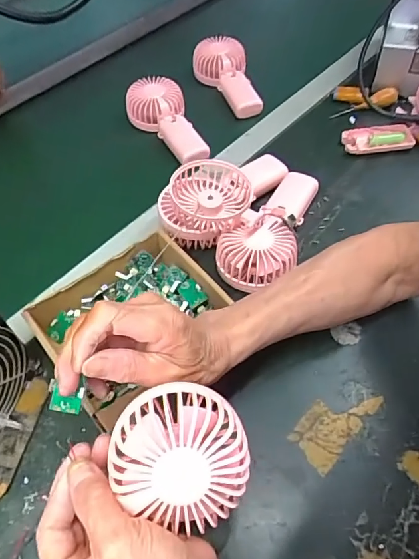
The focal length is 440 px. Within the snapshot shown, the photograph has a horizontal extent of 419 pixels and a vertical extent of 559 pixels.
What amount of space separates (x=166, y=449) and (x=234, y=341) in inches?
4.37

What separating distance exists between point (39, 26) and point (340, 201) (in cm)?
88.7

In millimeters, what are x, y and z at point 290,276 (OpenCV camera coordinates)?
(75, -3, 408)

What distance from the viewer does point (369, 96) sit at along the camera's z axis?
64.8cm

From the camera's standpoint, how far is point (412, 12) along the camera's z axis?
0.607 metres

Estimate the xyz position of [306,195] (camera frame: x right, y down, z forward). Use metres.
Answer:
(0.117, -0.101, 0.532)

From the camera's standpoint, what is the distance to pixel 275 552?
1.129ft

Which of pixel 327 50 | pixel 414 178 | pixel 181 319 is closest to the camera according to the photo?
pixel 181 319

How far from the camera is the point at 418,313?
467 millimetres

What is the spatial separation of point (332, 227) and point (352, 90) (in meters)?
0.270

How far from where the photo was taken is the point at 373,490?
0.365 m

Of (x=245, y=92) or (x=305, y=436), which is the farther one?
(x=245, y=92)

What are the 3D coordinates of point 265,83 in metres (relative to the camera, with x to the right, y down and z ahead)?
(0.161, -0.568, 1.273)

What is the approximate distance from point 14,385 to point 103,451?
15.8 centimetres

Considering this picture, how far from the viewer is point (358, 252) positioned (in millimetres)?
408

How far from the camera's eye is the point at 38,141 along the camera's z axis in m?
0.621

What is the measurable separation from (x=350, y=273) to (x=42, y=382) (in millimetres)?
312

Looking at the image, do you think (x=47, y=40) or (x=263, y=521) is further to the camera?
(x=47, y=40)

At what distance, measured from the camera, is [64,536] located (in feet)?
0.843

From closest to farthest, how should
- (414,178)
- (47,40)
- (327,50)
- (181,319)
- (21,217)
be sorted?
(181,319)
(414,178)
(21,217)
(47,40)
(327,50)

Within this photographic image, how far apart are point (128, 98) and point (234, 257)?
13.12 inches

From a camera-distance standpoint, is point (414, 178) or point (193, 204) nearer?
point (193, 204)

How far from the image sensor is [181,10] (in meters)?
0.868
